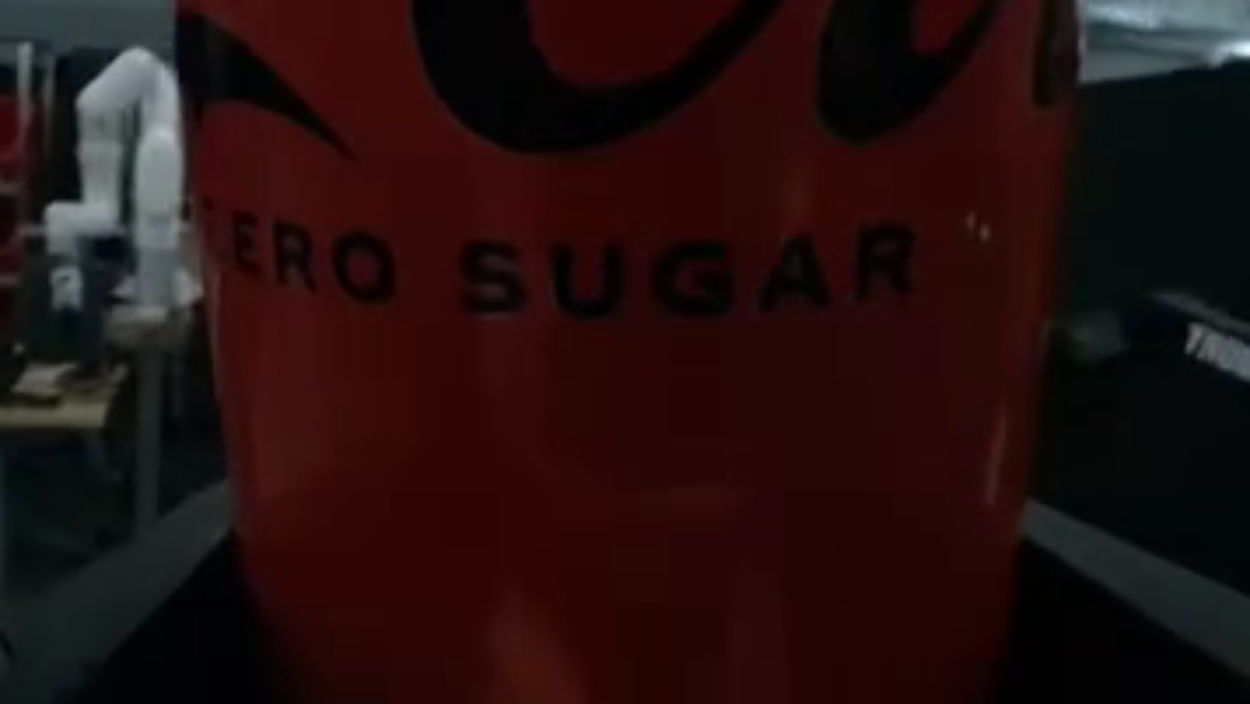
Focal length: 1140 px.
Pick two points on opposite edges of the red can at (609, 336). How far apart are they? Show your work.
Real size ≈ 5.7 cm
Endpoints: (215, 336), (1038, 336)
Apparent size = 1038 − 215 = 823 px
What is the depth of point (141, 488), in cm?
292.0
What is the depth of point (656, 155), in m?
0.065
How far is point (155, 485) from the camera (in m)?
2.910
